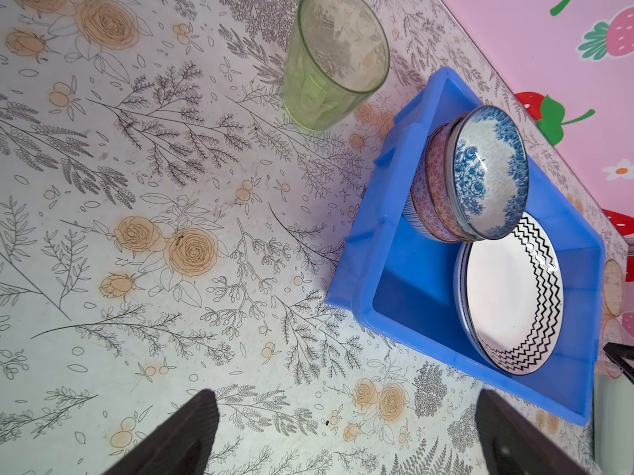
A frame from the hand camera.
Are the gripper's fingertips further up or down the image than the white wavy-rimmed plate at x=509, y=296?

down

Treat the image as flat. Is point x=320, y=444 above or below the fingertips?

below

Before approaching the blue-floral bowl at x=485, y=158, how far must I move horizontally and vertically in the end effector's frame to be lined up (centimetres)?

right: 15.7 centimetres / up: 4.1 centimetres

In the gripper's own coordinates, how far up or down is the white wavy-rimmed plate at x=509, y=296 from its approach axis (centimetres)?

down: 14.9 centimetres

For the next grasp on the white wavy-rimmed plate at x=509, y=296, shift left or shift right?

right

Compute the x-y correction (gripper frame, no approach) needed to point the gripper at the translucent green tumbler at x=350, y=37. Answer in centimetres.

right: 0.6 centimetres / up: 14.3 centimetres

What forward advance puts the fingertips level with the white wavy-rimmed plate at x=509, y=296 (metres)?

approximately 0.267 metres

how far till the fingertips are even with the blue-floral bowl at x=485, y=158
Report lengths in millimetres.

approximately 247 millimetres

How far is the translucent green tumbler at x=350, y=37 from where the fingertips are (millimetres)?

approximately 282 millimetres

